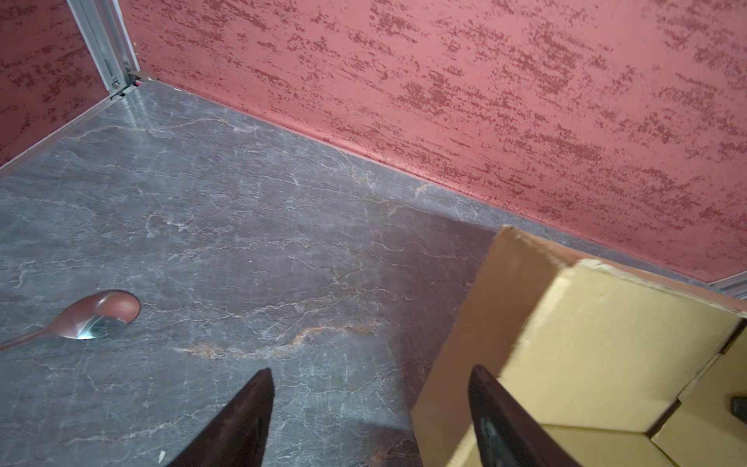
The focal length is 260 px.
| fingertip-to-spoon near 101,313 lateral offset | 21.3 cm left. |
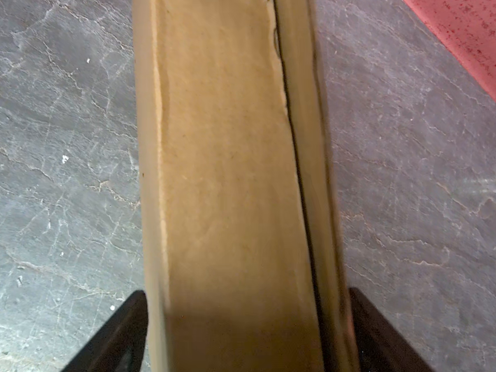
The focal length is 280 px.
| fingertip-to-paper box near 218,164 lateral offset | 0.5 cm left. |
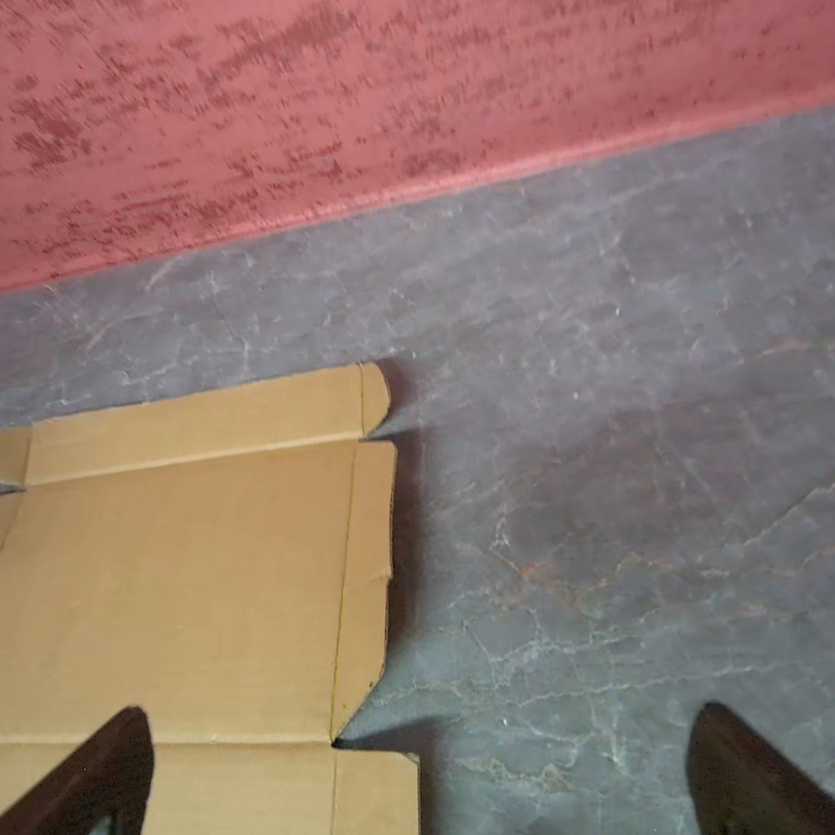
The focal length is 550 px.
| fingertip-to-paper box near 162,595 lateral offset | 14.9 cm left. |
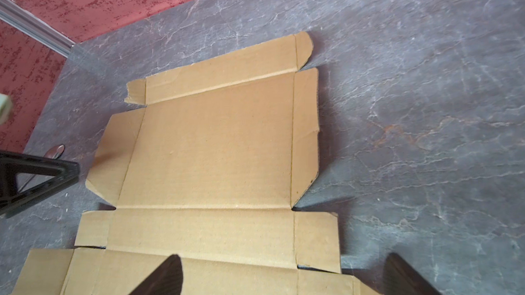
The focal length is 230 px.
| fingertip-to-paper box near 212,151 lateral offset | 8.6 cm left. |
